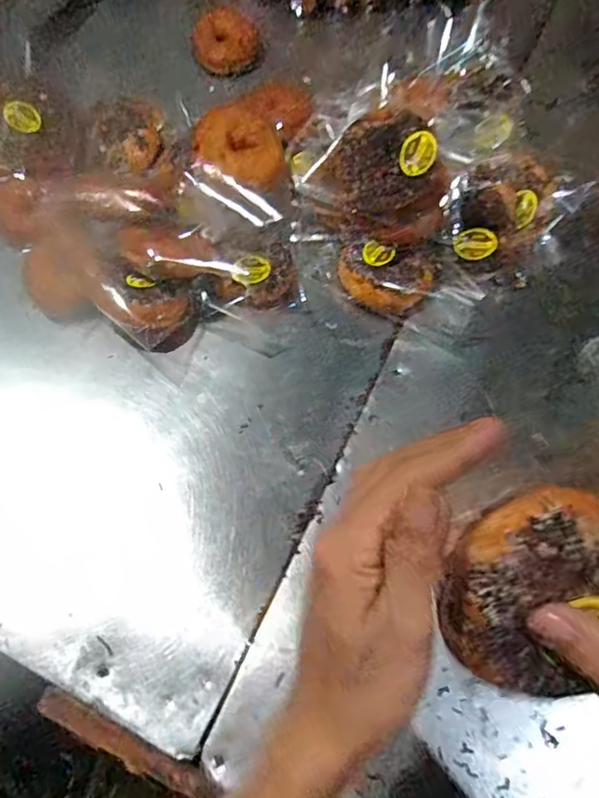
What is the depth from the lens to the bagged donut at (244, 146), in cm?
58.8
